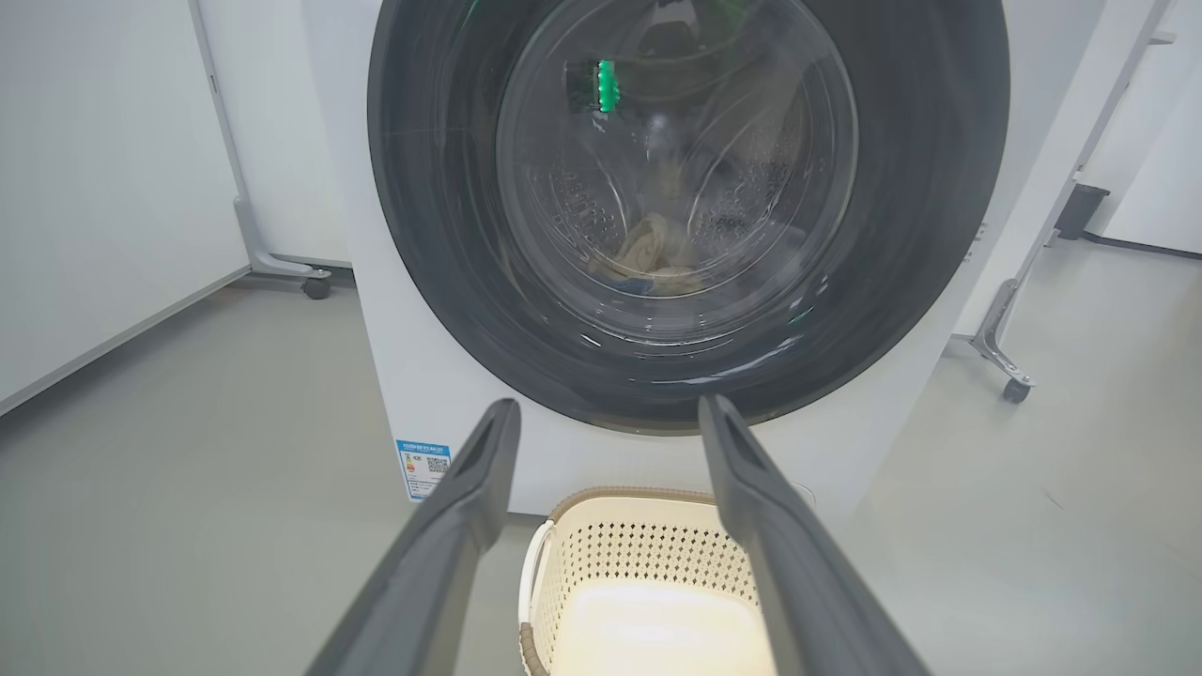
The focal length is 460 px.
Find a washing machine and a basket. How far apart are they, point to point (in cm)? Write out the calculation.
Washing machine: pixel (665, 184), depth ≈ 38.6 cm
Basket: pixel (636, 594), depth ≈ 51.2 cm
Gap across the image ≈ 42.0 cm
Depth gap = 51.2 − 38.6 = 12.6 cm
Total distance = √(gap across the image² + depth gap²) = √(42.0² + 12.6²) = 43.8 cm
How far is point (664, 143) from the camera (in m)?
0.37
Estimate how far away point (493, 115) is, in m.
0.34
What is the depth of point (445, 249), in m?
0.36
